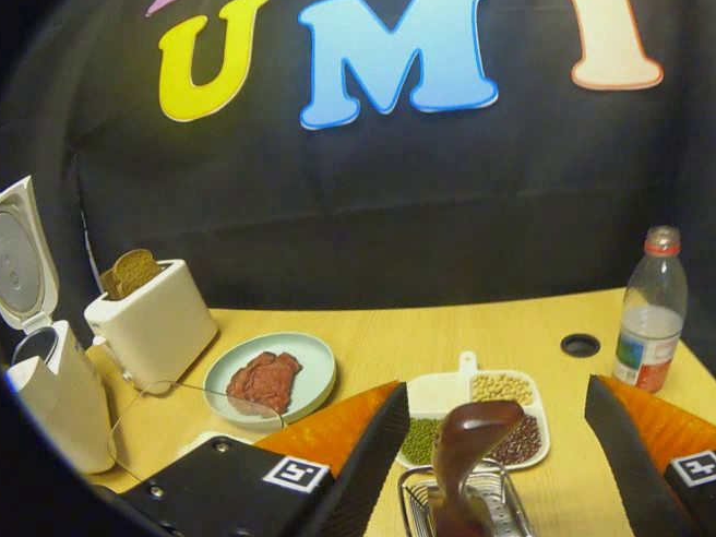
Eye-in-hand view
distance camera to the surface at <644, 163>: 0.396 m.
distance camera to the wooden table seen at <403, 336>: 0.518 m.
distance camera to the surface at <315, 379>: 0.455 m.
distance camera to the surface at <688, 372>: 0.258 m.
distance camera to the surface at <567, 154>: 0.441 m.
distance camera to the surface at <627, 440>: 0.075 m.
